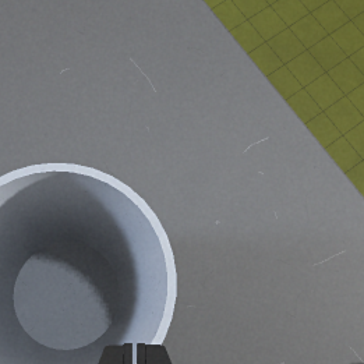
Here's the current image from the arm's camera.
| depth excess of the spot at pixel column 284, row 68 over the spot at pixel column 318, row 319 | 29 inches |
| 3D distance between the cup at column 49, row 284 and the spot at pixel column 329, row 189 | 6 inches |
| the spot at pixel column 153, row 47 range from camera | 12 inches |
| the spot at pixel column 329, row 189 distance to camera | 12 inches |
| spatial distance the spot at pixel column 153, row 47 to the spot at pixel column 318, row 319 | 7 inches |
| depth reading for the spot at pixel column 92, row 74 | 12 inches |
